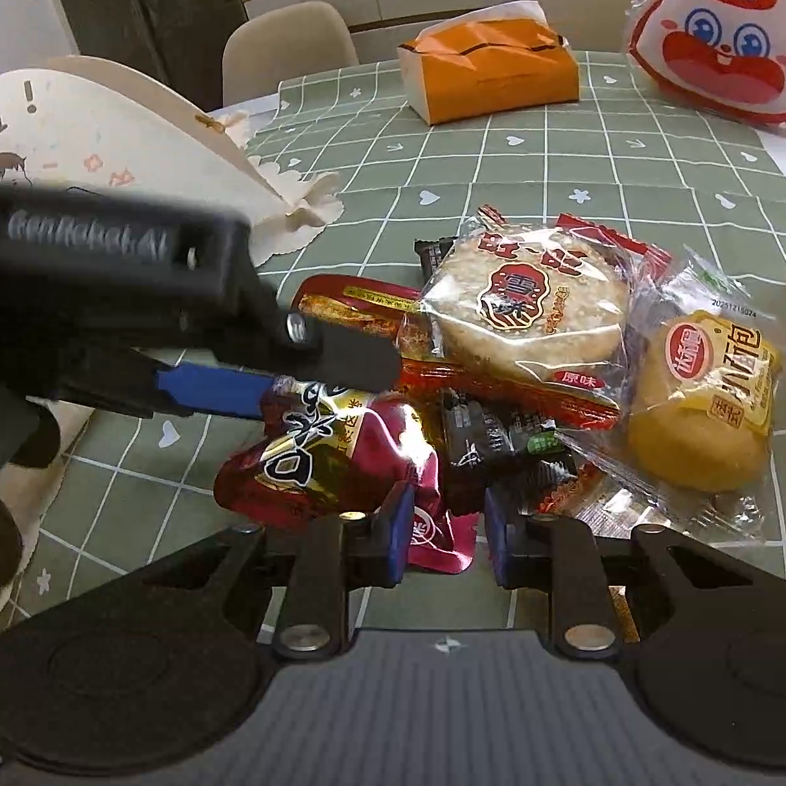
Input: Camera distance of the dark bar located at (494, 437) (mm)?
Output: Roughly 164 mm
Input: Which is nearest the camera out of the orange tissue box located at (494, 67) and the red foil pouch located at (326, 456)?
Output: The red foil pouch
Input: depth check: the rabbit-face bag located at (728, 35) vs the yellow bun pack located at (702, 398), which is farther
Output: The rabbit-face bag
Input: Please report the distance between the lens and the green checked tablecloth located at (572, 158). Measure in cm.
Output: Roughly 32.1 cm
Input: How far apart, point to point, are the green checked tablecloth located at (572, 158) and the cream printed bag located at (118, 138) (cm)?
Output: Roughly 31.6 cm
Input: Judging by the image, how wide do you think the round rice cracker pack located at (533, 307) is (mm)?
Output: Roughly 76 mm
